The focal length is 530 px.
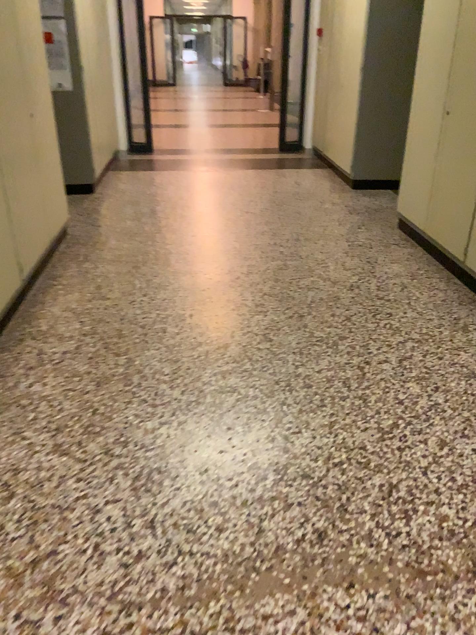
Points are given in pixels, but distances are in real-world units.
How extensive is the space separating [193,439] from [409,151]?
8.48 ft

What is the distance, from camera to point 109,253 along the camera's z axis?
387 cm

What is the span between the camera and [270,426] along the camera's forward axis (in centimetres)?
211

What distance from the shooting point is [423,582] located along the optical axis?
4.90ft

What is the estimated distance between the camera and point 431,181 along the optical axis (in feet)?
11.7

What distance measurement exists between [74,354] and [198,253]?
1520mm

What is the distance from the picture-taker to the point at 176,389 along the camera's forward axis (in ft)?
7.67

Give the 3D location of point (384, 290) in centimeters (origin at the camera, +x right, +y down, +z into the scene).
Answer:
(92, -13, 329)

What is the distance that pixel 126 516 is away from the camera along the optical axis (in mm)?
1699

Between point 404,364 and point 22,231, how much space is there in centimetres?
212

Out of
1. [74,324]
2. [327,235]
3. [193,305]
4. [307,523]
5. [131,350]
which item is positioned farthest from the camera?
[327,235]

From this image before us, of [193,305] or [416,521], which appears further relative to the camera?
[193,305]

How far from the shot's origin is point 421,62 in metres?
3.38

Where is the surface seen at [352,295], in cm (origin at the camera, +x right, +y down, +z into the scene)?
(70, -9, 322)

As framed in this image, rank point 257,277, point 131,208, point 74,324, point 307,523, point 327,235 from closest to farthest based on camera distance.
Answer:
point 307,523
point 74,324
point 257,277
point 327,235
point 131,208

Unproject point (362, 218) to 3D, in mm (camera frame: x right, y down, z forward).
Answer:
(1102, -813, 4656)

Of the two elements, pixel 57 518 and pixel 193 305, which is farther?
pixel 193 305

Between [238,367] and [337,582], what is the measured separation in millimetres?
1165

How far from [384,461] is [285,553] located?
1.83 ft

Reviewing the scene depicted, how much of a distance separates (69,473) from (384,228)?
3.40m

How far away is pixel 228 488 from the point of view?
1808mm

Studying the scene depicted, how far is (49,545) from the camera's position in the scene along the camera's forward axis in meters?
1.60

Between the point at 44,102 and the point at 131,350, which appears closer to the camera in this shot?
the point at 131,350
